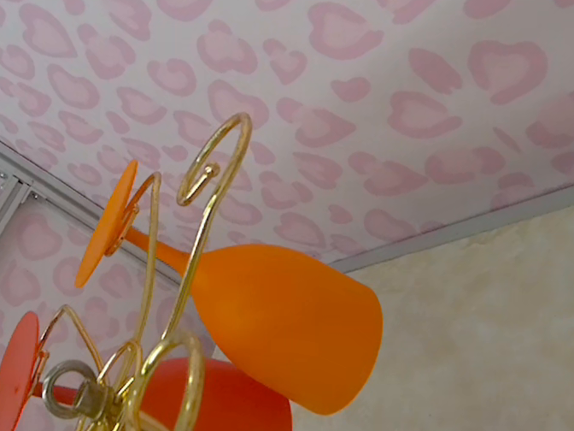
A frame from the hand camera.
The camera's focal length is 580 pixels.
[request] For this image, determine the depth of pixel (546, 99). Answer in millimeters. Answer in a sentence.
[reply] The z-distance from the camera to pixel (546, 99) is 503 millimeters.
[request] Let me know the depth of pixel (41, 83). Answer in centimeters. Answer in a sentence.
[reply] Looking through the camera, pixel (41, 83) is about 69.0 centimeters away.
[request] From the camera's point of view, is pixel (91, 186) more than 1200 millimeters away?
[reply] No
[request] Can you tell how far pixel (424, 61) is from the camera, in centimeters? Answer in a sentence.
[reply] Relative to the camera, pixel (424, 61) sits at a depth of 50.6 centimeters.
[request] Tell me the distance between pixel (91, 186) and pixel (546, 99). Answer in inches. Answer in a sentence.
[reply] A string stretched from pixel (91, 186) to pixel (546, 99) would measure 24.9 inches.
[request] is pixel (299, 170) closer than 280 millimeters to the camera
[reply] No
